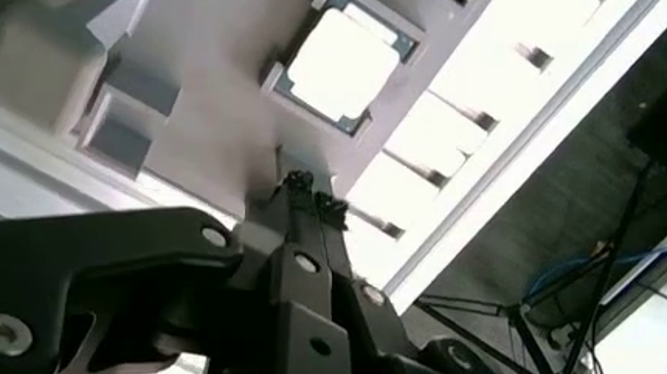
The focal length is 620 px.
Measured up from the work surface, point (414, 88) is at 0.0 centimeters.
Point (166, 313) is 22.8 centimeters above the work surface.
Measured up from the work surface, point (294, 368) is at 25.1 centimeters.
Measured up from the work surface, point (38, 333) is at 25.8 centimeters.
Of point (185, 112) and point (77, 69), point (77, 69) is higher.
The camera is 31.5 centimeters above the work surface.
